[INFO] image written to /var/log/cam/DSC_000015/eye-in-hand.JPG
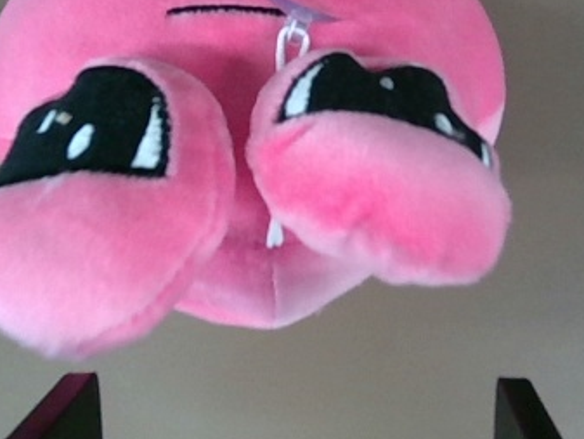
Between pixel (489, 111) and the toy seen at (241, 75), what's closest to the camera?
The toy seen at (241, 75) is in front.
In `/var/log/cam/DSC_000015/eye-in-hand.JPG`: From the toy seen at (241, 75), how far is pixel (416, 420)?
approx 346 millimetres
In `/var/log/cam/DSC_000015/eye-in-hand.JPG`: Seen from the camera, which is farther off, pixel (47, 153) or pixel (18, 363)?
Pixel (18, 363) is more distant.
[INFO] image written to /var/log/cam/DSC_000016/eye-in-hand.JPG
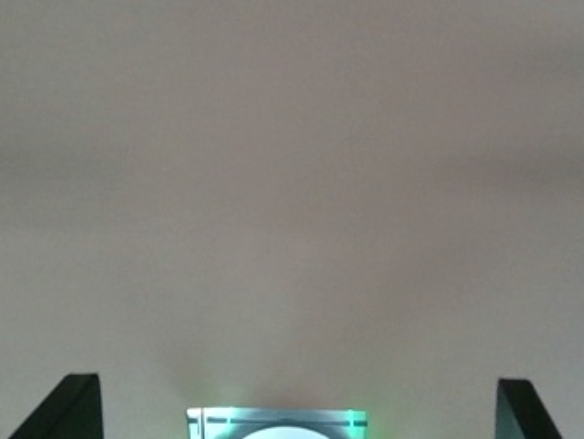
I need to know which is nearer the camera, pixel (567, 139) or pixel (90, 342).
The closer one is pixel (567, 139).
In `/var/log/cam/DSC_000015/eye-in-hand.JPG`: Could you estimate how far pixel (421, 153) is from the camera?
Maybe 128 millimetres.
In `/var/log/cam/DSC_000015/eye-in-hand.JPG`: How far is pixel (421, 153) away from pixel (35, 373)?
Close to 376 millimetres.
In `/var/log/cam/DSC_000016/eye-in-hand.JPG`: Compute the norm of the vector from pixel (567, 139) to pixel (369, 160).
It comes to 181 millimetres.
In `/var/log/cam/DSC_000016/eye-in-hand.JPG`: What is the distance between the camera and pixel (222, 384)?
Somewhere near 743 millimetres.
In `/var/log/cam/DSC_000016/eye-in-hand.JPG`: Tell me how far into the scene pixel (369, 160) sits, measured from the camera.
Roughly 608 millimetres.
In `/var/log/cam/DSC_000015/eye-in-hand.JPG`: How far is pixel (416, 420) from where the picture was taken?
About 453 millimetres.
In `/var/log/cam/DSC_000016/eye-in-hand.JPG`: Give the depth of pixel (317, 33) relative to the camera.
556 millimetres.
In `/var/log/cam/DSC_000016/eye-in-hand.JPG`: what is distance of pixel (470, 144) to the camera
Its depth is about 595 millimetres.
